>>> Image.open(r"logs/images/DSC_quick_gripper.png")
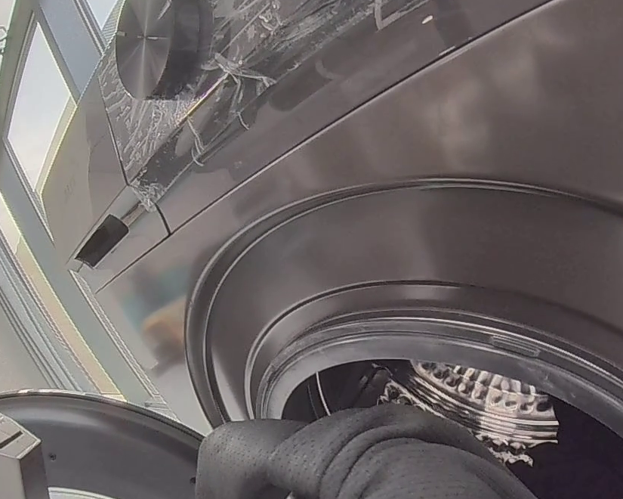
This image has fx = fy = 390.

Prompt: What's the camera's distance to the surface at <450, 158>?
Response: approx. 5.1 in

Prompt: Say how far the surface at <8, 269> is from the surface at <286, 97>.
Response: approx. 147.7 in

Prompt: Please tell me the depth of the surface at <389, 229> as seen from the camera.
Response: approx. 6.3 in

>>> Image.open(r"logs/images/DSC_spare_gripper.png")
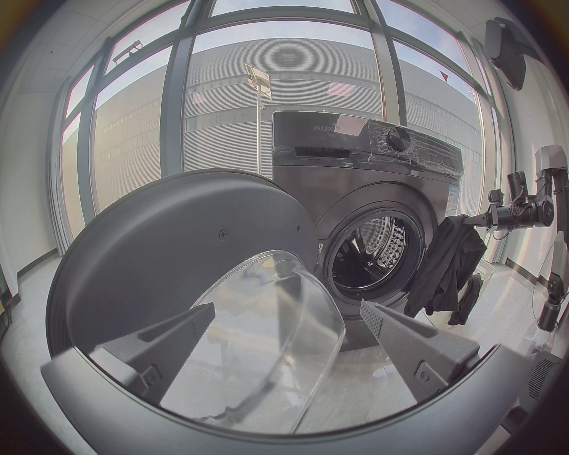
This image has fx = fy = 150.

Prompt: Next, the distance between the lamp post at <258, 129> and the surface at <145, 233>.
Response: approx. 39.4 in

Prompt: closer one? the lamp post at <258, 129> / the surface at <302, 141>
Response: the surface at <302, 141>

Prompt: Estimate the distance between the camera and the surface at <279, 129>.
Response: approx. 11.4 in

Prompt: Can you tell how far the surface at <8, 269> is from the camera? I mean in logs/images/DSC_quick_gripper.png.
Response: approx. 113.0 in

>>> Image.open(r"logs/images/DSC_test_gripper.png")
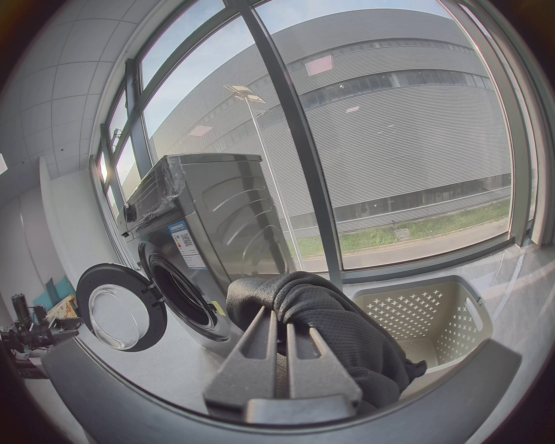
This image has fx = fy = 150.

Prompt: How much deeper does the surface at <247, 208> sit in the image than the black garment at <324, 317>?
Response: approx. 14.3 in

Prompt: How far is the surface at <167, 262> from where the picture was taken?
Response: approx. 14.6 in

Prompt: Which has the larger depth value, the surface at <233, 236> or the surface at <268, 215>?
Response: the surface at <268, 215>

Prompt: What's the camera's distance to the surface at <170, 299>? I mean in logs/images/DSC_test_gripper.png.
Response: approx. 20.4 in

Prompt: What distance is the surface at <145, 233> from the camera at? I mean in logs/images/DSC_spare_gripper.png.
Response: approx. 2.7 in

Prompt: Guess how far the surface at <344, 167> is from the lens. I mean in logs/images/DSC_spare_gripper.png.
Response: approx. 12.3 in

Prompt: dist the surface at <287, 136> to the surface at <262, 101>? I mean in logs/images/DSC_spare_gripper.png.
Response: approx. 32.5 in

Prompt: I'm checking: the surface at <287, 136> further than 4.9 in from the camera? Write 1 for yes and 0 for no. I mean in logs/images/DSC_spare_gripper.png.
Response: 1

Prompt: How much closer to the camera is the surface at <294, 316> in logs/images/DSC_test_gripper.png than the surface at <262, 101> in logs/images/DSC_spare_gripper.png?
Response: 29.3 in

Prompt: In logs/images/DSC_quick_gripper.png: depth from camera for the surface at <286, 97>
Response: approx. 5.9 in

